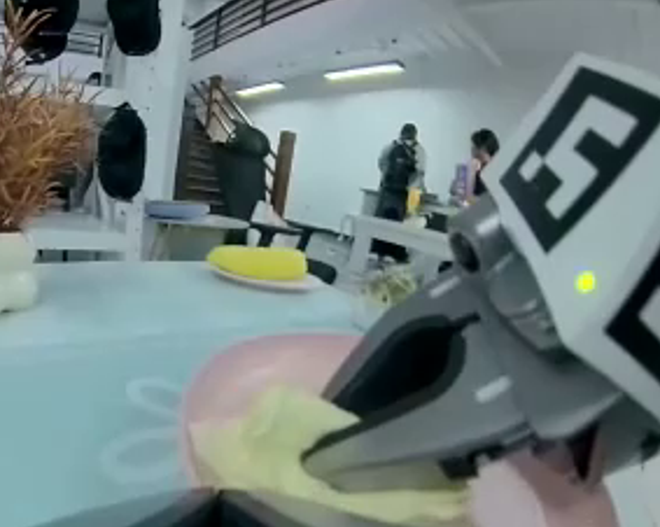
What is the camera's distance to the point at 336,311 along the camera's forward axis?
48.8 cm

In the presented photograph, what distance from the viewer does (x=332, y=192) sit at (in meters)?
5.136

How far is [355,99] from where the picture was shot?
4.875 meters

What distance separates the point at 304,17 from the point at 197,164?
2297mm

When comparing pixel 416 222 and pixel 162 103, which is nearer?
pixel 162 103

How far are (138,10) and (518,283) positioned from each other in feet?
3.478

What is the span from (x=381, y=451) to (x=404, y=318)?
0.068m

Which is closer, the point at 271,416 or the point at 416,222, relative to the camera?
the point at 271,416

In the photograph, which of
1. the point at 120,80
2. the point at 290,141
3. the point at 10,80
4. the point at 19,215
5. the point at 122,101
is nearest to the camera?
the point at 10,80

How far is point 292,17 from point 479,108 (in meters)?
2.383

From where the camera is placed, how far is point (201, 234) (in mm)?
1307

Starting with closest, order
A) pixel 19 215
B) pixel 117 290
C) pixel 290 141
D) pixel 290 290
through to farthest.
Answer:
pixel 19 215, pixel 117 290, pixel 290 290, pixel 290 141

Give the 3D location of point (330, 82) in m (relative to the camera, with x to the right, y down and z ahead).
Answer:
(0.105, -2.622, 5.074)

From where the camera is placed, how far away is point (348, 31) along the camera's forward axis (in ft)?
13.869

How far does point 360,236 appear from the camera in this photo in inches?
60.45

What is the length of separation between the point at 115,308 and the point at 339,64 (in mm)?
5324

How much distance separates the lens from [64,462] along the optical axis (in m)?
0.122

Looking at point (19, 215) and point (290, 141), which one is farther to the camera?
point (290, 141)

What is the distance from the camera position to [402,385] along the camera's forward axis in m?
0.177

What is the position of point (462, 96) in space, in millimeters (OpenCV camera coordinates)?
(1573, -1883, 4052)

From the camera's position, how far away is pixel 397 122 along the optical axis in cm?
454.3

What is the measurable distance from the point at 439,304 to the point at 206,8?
712.6 centimetres

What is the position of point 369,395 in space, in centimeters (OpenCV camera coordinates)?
(2.2, 6.5, 17.5)
